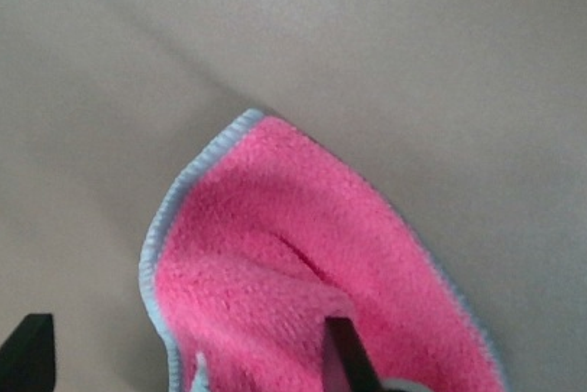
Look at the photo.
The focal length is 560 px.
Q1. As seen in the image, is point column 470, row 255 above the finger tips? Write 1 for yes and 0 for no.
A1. 1

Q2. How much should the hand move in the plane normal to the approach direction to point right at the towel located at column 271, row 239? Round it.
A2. right by 0.02 m, up by 0.02 m

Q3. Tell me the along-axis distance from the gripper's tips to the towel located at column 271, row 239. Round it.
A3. 0.02 m

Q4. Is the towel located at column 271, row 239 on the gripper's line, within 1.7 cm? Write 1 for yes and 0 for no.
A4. 0

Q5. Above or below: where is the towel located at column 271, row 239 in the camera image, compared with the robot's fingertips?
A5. above

